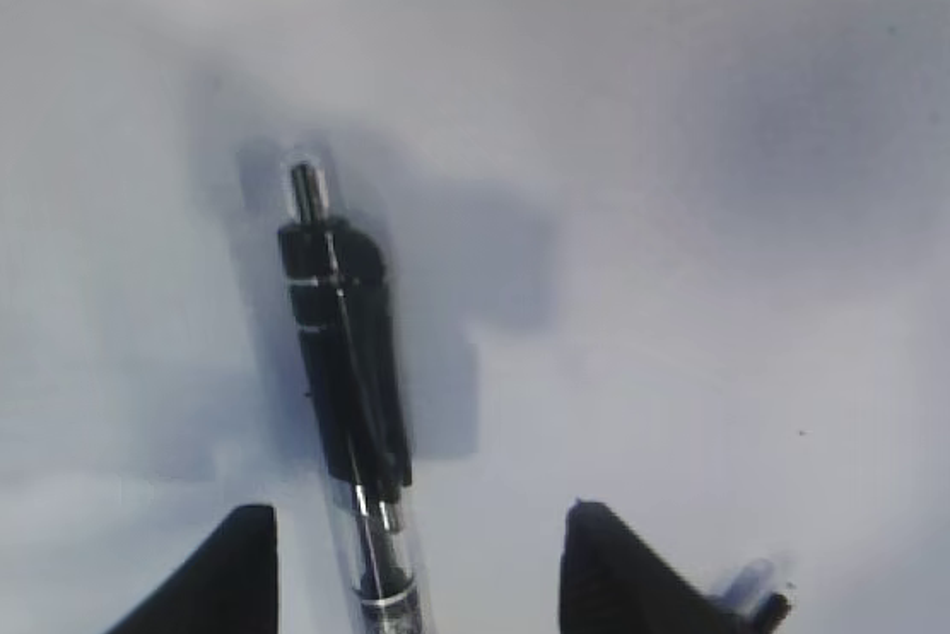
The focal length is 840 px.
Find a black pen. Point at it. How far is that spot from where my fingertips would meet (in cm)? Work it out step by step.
Where the fingertips would meet: at (420, 563), depth ≈ 12.0 cm
Black pen: at (332, 260), depth ≈ 12.9 cm
Forward = object depth − fingertip depth = 12.9 − 12.0 = 0.9 cm
Right of the fingertips ≈ -1.3 cm
Down from the fingertips ≈ -4.4 cm
Straight-line distance = √(forward² + right² + down²) = √(0.9² + (-1.3)² + (-4.4)²) = 4.7 cm
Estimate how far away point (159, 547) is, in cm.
15.0
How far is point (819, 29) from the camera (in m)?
0.13
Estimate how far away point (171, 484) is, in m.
0.15
